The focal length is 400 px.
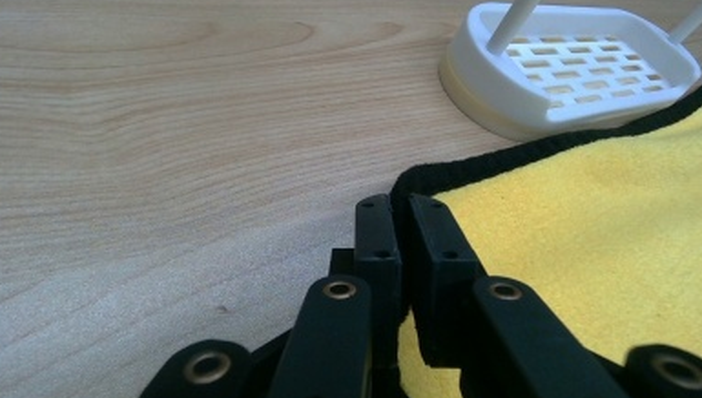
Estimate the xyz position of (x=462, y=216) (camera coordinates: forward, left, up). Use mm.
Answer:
(127, -36, -6)

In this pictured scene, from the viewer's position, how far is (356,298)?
0.07 meters

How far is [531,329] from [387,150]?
100 millimetres

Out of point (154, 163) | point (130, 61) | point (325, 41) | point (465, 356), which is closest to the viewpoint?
point (465, 356)

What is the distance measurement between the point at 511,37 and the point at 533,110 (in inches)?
1.20

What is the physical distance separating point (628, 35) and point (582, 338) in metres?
0.23

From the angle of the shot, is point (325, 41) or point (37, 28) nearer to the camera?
point (37, 28)

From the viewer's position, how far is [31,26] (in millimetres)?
137

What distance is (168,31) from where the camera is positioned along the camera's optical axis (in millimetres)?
154

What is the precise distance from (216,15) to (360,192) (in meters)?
0.10

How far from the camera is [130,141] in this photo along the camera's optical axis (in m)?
0.12

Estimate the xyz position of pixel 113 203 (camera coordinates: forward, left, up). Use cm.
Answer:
(11.0, 6.5, -0.1)

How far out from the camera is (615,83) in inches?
8.30

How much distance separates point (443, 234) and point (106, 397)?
3.19 inches

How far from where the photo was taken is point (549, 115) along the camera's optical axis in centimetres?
16.5

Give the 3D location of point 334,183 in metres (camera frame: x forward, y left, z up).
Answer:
(0.134, 0.005, 0.005)

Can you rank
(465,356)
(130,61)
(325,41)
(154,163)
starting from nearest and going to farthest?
(465,356) < (154,163) < (130,61) < (325,41)

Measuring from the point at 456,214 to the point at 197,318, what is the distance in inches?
3.20

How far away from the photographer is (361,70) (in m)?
0.17

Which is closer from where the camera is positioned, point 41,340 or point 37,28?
point 41,340

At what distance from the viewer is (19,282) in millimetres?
93

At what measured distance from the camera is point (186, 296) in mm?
102
